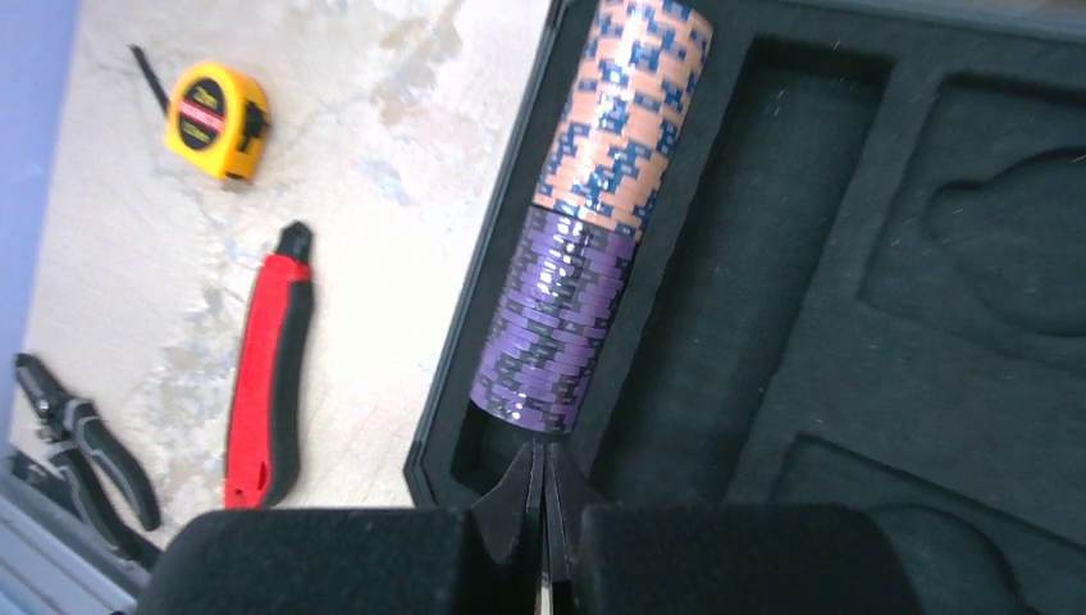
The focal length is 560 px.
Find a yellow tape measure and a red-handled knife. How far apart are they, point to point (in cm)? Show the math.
Yellow tape measure: pixel (217, 105), depth ≈ 29.7 cm
Red-handled knife: pixel (261, 432), depth ≈ 28.8 cm
Difference in the image plane ≈ 17.7 cm
Depth difference = 29.7 - 28.8 = 0.9 cm
Straight-line distance = sqrt(difference in the image plane^2 + depth difference^2) = sqrt(17.7^2 + 0.9^2) = 17.7 cm
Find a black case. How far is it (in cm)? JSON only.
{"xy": [843, 359], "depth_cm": 15.7}
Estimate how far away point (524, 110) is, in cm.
19.4
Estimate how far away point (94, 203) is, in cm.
37.2
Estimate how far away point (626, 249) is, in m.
0.175
